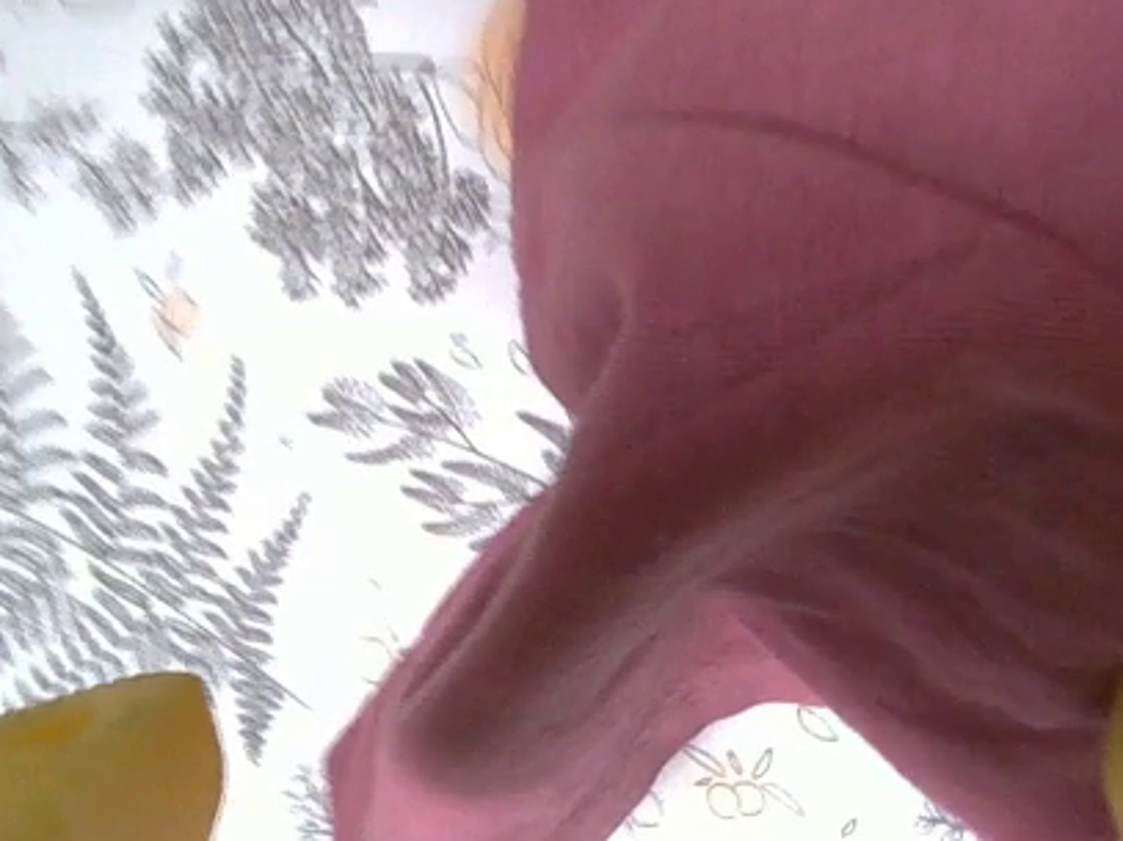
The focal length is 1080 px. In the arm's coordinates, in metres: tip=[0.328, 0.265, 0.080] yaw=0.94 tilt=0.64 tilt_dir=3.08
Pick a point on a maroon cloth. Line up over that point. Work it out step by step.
Maroon cloth: at (1019, 130)
Spot straight below the gripper: (831, 594)
Gap right in the image ≈ 0.032 m
Gap up in the image ≈ 0.046 m
Image right, in the arm's axes = (cos(yaw), sin(yaw)) = (cos(0.94), sin(0.94)) = (0.590, 0.808)
Image up, in the arm's axes = (-sin(yaw), cos(yaw)) = (-0.808, 0.590)
Move = gap right · image right + gap up · image up = 0.032 · (0.590, 0.808) + 0.046 · (-0.808, 0.590) = (-0.018, 0.053) m
Goal = tip + move = (0.328, 0.265) + (-0.018, 0.053) = (0.310, 0.318) m
Distance to move = √((-0.018)² + 0.053²) = 0.056 m
Already lined up (within 0.02 m)? 0.056 ≥ 0.02, so no
